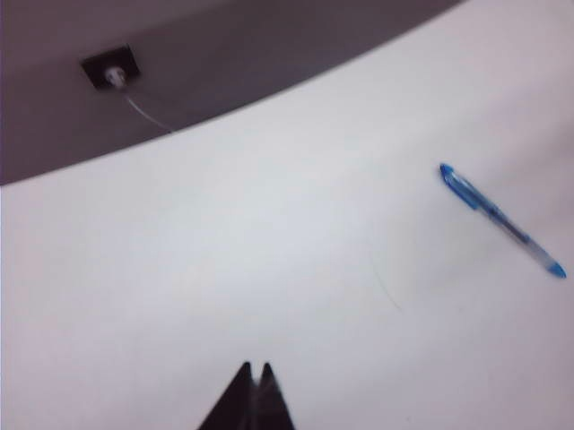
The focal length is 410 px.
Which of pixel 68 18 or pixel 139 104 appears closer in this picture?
pixel 68 18

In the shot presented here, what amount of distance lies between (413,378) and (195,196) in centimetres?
23.9

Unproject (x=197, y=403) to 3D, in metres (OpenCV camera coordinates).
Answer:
(-0.074, 0.144, 0.315)

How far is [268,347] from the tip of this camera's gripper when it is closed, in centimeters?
24.7

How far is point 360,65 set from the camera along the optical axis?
1.378 feet

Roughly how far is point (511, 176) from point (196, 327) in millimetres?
323

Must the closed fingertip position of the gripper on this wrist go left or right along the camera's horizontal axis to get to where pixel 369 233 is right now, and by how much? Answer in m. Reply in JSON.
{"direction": "right", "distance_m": 0.077}

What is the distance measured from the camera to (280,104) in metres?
0.399

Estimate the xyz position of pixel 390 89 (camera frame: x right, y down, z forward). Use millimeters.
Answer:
(98, -129, 415)

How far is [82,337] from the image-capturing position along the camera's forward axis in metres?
0.321

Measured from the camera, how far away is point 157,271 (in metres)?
0.342

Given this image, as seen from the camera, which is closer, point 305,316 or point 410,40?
point 305,316

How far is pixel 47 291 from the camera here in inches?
12.92

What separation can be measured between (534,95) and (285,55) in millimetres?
586

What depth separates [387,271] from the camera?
14.09 inches

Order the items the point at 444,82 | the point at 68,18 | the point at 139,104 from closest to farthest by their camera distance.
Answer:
1. the point at 444,82
2. the point at 68,18
3. the point at 139,104

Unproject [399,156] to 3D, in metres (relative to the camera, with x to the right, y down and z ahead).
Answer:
(0.101, -0.058, 0.394)

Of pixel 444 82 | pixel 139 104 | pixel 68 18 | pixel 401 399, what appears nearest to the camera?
pixel 401 399

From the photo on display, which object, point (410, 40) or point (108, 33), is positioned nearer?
point (410, 40)

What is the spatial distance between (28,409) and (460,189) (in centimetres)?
40.1

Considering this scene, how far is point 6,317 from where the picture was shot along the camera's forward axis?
12.55 inches

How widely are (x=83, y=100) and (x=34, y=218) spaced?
18.96 inches

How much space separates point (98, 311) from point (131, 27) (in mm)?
520

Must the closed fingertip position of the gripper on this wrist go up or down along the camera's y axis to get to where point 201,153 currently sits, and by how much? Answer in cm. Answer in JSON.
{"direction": "up", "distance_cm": 9.6}

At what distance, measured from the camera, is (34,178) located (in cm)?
35.5

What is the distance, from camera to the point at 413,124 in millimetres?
405

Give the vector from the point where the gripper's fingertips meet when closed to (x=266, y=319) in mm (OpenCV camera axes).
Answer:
(-14, 48, 243)
